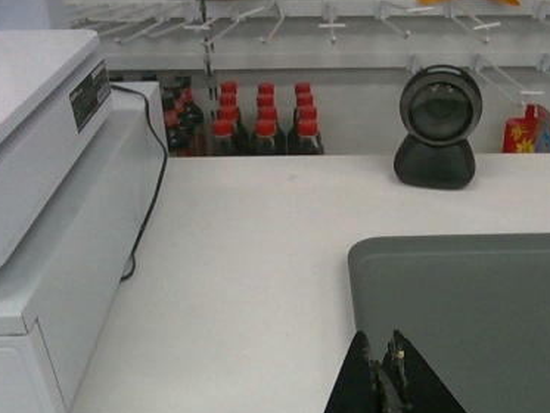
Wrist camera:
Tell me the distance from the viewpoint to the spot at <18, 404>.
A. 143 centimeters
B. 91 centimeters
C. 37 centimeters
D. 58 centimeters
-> C.
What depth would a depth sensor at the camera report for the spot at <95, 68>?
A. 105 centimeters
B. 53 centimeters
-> B.
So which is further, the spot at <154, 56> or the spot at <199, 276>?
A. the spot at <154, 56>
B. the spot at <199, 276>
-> A.
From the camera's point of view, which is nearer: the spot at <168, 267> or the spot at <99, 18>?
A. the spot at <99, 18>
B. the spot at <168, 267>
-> B.
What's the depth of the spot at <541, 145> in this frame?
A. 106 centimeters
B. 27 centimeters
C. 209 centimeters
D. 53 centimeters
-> A.
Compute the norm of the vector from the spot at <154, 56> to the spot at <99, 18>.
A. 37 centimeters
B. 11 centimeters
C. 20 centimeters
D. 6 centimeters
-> B.
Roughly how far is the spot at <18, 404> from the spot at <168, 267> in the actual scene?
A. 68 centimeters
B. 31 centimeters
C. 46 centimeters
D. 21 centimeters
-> D.
